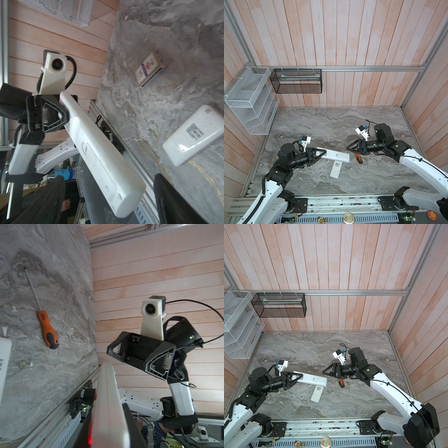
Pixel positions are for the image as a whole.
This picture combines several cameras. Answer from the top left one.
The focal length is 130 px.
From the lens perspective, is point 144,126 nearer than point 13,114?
No

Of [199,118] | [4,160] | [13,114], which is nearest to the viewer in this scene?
[199,118]

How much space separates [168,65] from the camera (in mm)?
319

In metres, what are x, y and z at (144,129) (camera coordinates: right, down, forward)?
(0.097, 0.048, 0.375)

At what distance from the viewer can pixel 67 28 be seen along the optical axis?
1.870ft

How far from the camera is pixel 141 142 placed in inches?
15.17

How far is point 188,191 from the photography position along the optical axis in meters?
0.262

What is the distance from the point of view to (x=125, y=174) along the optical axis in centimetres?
11.5

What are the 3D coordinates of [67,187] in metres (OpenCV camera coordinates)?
(-0.429, 0.681, 1.212)

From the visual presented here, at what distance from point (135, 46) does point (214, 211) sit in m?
0.446

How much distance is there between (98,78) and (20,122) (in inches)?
19.98

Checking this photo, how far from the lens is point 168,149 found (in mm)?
288

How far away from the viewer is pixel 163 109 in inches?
12.76

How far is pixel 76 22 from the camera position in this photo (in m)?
0.499

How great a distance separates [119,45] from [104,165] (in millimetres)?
515

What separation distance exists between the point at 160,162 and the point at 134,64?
0.303 metres
